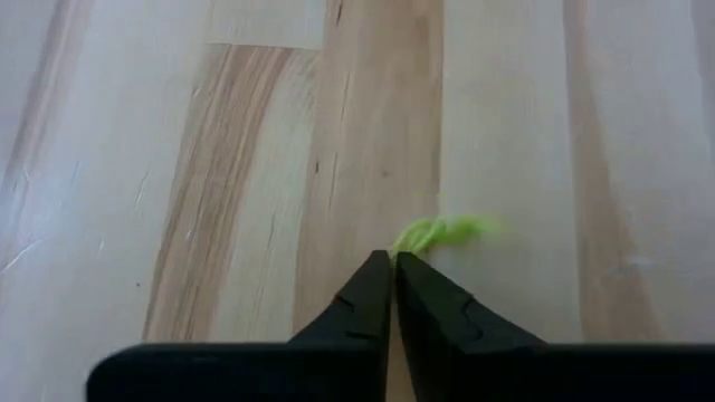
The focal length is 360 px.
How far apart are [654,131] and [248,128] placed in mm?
136

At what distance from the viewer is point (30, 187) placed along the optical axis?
11.7cm

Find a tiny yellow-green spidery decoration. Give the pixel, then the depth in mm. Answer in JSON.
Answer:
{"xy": [442, 232], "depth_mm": 113}

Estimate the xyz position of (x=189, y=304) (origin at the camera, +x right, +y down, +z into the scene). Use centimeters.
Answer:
(-5.2, 3.0, 10.9)

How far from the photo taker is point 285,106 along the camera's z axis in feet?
0.403

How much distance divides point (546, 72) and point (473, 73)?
26 millimetres

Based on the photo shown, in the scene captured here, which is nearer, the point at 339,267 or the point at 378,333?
the point at 378,333

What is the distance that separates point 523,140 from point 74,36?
16.3cm

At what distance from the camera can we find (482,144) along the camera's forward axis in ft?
0.391

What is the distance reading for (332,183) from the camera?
0.117 meters

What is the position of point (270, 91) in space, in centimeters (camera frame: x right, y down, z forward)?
(-3.1, -3.9, 12.4)

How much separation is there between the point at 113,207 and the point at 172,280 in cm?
3.2

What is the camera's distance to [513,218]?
0.373 feet

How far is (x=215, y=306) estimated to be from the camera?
0.109 metres

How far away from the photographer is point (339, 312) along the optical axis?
68 mm

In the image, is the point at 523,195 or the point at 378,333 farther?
the point at 523,195

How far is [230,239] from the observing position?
113mm
